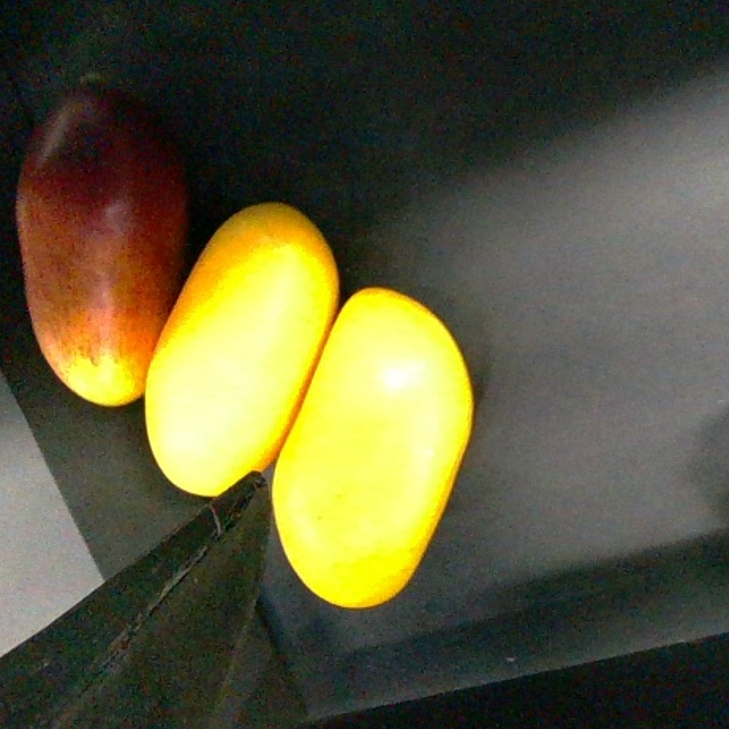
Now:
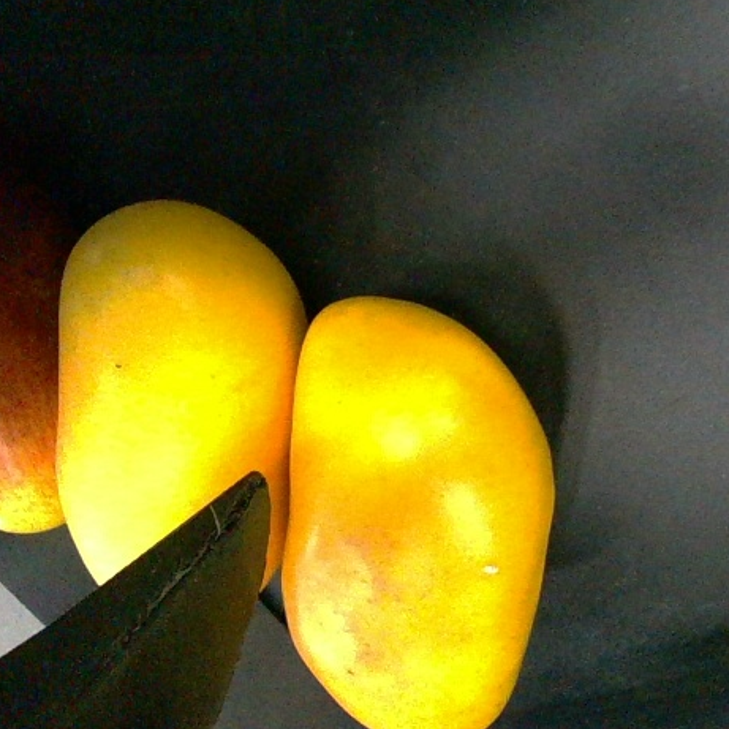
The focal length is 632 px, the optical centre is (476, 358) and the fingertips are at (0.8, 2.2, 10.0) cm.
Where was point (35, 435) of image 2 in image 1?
[137, 331]
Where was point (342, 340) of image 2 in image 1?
[370, 310]
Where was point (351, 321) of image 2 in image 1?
[379, 300]
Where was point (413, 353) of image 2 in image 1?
[409, 329]
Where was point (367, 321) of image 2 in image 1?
[388, 302]
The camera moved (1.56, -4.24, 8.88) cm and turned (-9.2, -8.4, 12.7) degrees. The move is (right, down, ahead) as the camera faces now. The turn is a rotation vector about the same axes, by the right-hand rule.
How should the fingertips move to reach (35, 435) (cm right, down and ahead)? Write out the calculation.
In image 1: (137, 331)
Lens distortion: small
Corrected for the turn = (137, 331) rotated by (9.2, 8.4, -12.7) degrees = (236, 296)
Parallax in x = 236 - 35 = 201 px
Pixels from centre = 236 - 476 = -240 px
Depth = (focal length · move right - pixels from centre · move ahead) / parallax = (632 · 1.56 - (-240) · 8.88) / 201 = (985.92 - (-2131.2)) / 201 = 3117.12 / 201 = 15.5 cm
Right of the camera ≈ -11.0 cm
Down from the camera ≈ 1.9 cm
From the fingertips = (right, down, depth) - fingertips = (-11.0, 1.9, 15.5) - (0.8, 2.2, 10.0) = (-11.8, -0.3, 5.5) cm
If I closed now, would that point be between the fingertips? no
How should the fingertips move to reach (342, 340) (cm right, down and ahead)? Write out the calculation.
In image 1: (370, 310)
Lens distortion: small
Corrected for the turn = (370, 310) rotated by (9.2, 8.4, -12.7) degrees = (442, 223)
Parallax in y = 223 - 340 = -117 px
Pixels from centre = 223 - 358 = -135 px
Depth = (focal length · move down - pixels from centre · move ahead) / parallax = (632 · (-4.24) - (-135) · 8.88) / (-117) = (-2679.68 - (-1198.8)) / (-117) = -1480.88 / (-117) = 12.7 cm
Right of the camera = (x - centre x) · depth / focal length = (342 - 476) · 12.7 / 632 = -2.7 cm
Down from the camera = (y - centre y) · depth / focal length = (340 - 358) · 12.7 / 632 = -0.4 cm
From the fingertips = (right, down, depth) - fingertips = (-2.7, -0.4, 12.7) - (0.8, 2.2, 10.0) = (-3.5, -2.6, 2.7) cm
If I closed now, would that point be between the fingertips? no
